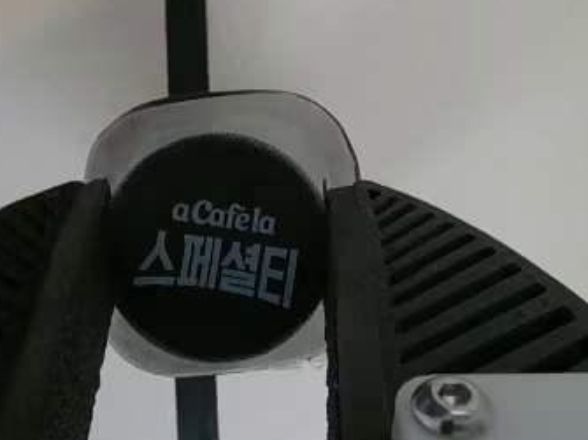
At what distance from the camera does the surface at (232,344) appear? Round it.
=> It's roughly 4 in from the lens.
How far is the surface at (443,177) from me, looking through this camera? Round it.
=> Somewhere near 13 in.
If I'm looking through this camera, how far away is the surface at (402,221)? Round it.
=> That's 4 in.
Calculate the distance from the surface at (215,23) to the surface at (402,221). Round it.
=> Just about 9 in.
